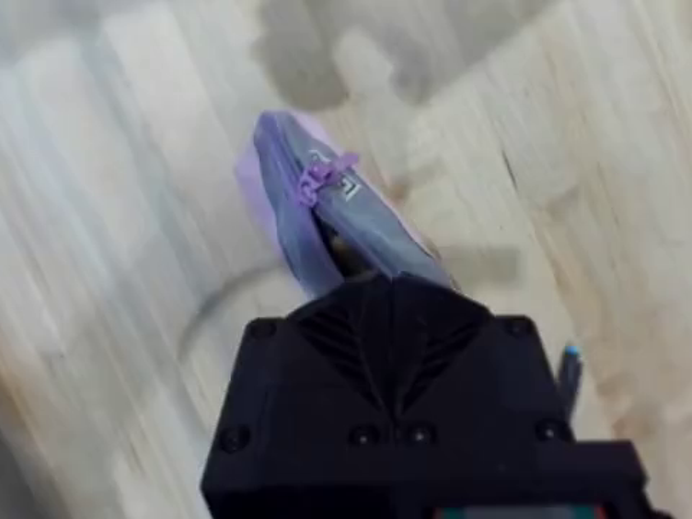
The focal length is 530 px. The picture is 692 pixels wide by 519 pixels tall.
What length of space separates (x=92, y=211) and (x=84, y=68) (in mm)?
99

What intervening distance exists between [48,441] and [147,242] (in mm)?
160

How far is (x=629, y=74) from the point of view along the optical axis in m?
0.383

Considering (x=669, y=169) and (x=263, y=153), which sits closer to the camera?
(x=263, y=153)

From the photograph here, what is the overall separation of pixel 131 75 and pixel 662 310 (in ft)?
1.414

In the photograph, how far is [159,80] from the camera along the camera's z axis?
0.380m

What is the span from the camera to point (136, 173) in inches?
15.12

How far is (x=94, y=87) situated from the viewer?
380 mm

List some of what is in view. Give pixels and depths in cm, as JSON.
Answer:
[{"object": "bag", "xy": [330, 216], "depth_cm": 28.9}]

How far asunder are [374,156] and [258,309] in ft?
0.459

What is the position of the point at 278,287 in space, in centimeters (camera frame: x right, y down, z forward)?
(-4.8, 2.0, 39.0)

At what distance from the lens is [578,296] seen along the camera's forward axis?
39.3cm

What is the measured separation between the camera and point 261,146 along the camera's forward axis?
0.326 metres

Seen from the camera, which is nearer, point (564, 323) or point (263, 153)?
point (263, 153)

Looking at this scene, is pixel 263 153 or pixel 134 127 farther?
pixel 134 127

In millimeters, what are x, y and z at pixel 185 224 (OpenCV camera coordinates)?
(-114, -25, 387)

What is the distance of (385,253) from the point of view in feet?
0.869

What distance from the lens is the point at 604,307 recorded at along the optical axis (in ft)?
1.293
